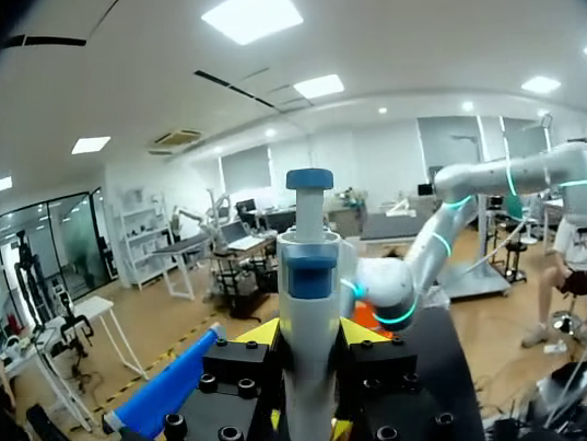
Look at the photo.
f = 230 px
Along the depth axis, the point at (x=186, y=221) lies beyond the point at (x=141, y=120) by 2.7m.
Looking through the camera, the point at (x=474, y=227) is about 3.8m away.
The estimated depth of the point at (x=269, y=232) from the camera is 2.7m.
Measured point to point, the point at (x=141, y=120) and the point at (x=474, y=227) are 6.3m apart.
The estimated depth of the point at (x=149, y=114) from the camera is 2.4m.
